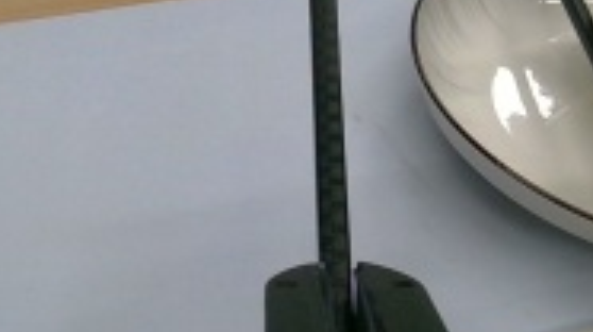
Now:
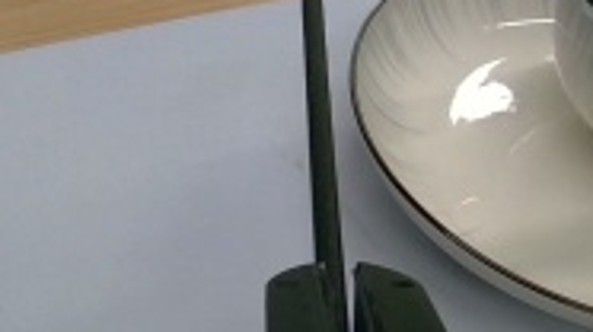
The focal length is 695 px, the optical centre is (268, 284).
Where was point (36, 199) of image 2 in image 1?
[119, 138]
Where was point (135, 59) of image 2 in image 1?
[206, 23]
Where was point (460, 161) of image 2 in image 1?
[509, 118]
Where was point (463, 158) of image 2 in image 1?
[511, 116]
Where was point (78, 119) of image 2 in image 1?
[155, 72]
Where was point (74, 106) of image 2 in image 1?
[152, 61]
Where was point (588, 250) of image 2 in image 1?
out of view
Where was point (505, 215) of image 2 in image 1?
[550, 165]
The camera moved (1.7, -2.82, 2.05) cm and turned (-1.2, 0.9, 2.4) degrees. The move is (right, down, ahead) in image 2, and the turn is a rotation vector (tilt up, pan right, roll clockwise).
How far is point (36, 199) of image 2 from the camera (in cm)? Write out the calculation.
In image 1: (119, 138)
Lens distortion: small
Without the rotation = (119, 138) rotated by (1.2, -0.9, -2.4) degrees = (100, 129)
Shift in y = 129 - 199 = -70 px
Pixels from centre = 129 - 284 = -155 px
Depth = (focal length * move down - pixels from centre * move ahead) / shift = (695 * (-2.82) - (-155) * 2.05) / (-70) = (-1959.9 - (-317.75)) / (-70) = -1642.15 / (-70) = 23.5 cm
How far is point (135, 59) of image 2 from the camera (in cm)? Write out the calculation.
In image 1: (206, 23)
Lens distortion: small
Without the rotation = (206, 23) rotated by (1.2, -0.9, -2.4) degrees = (183, 9)
Shift in y = 9 - 59 = -50 px
Pixels from centre = 9 - 284 = -275 px
Depth = (focal length * move down - pixels from centre * move ahead) / shift = (695 * (-2.82) - (-275) * 2.05) / (-50) = (-1959.9 - (-563.75)) / (-50) = -1396.15 / (-50) = 27.9 cm
